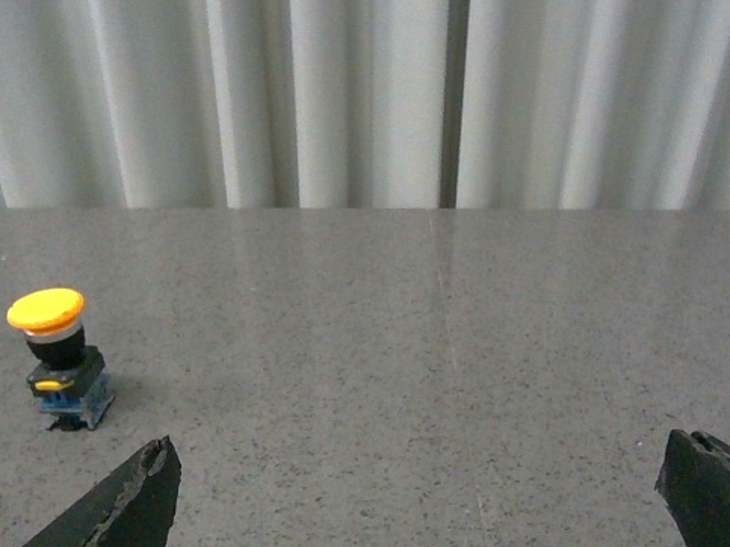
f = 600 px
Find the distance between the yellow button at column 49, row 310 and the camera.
31.7 cm

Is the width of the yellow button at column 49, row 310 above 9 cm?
No

